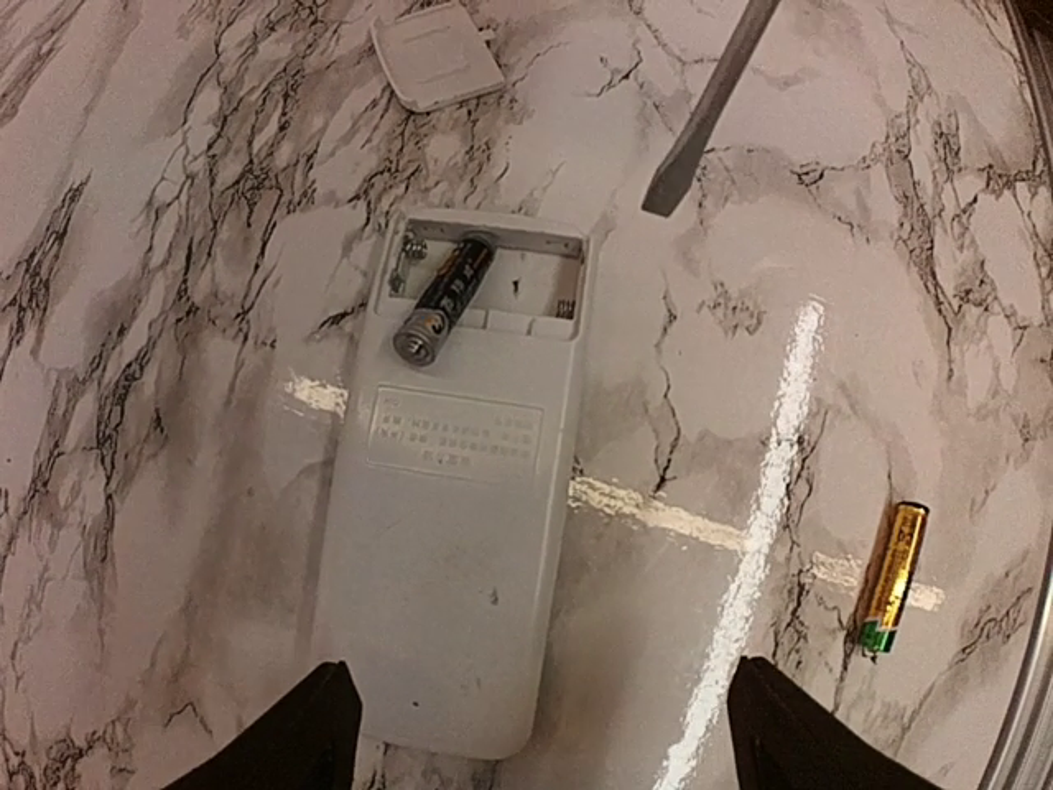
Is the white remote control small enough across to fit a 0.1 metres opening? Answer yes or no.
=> Yes
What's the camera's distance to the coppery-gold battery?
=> The coppery-gold battery appears at a camera distance of 0.126 metres.
